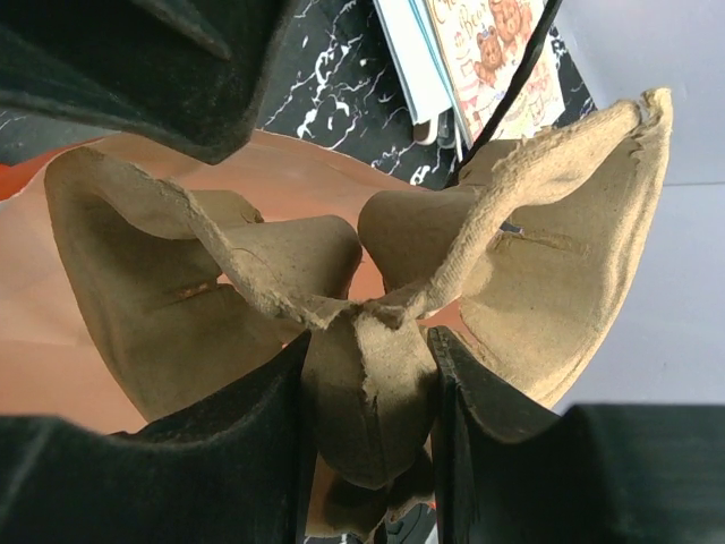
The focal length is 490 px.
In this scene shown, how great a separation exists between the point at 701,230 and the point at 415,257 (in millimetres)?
691

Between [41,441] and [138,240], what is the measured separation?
0.114 meters

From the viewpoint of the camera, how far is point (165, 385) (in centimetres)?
15.1

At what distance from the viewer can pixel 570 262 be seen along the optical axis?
0.481 ft

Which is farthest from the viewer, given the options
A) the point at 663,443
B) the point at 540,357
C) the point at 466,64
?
the point at 466,64

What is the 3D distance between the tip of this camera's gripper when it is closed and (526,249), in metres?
0.055

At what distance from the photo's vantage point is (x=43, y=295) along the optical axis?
334 millimetres

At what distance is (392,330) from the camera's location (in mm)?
96

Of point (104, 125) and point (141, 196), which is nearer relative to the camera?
point (104, 125)

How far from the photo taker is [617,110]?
102 millimetres

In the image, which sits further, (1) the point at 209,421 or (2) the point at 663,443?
(1) the point at 209,421

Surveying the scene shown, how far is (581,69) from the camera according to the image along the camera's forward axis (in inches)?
25.09

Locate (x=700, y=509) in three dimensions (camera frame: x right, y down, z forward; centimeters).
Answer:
(2.1, 1.4, 2.8)

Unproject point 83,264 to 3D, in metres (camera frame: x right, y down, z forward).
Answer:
(-0.076, -0.002, 0.140)

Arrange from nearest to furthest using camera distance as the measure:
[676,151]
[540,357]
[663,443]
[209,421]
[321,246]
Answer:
[663,443]
[209,421]
[321,246]
[540,357]
[676,151]

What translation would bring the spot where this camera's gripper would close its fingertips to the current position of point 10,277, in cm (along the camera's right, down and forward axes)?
(-22.4, -1.6, 17.5)

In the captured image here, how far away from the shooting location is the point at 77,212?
13.3cm

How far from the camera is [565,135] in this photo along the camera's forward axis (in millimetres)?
97

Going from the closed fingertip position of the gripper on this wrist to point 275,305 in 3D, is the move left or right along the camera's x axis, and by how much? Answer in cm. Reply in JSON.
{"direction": "left", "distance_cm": 2.1}

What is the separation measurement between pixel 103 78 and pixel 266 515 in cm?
7.8

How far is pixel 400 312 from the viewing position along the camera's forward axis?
0.092 metres

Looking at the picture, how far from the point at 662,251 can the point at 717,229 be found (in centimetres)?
7.2

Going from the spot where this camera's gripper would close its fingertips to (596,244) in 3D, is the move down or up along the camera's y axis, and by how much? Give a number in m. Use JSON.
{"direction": "up", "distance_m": 0.027}

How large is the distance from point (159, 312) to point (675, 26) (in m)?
0.630

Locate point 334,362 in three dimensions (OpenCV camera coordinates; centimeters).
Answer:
(-0.5, 1.8, 9.8)

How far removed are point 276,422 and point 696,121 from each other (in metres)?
0.722

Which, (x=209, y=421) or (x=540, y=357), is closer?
(x=209, y=421)
